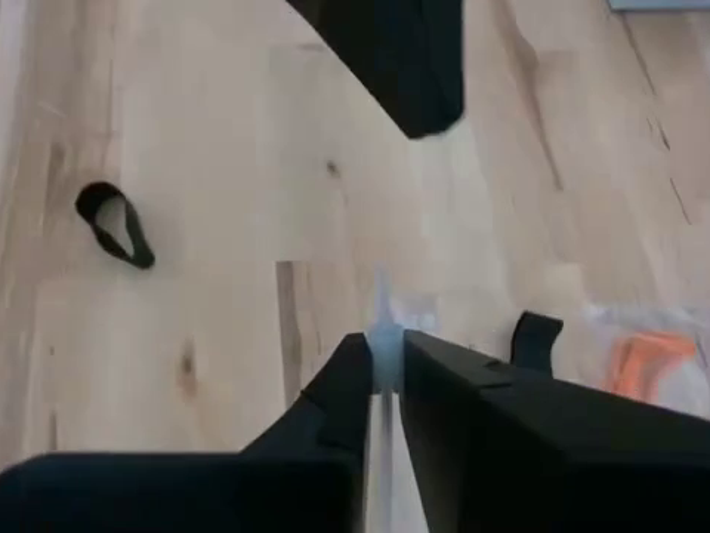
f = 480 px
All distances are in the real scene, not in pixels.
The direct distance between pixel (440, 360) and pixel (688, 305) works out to 27.3 centimeters.
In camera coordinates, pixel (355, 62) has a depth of 10.6 centimeters.
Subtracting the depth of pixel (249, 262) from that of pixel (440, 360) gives -19.5 centimeters.
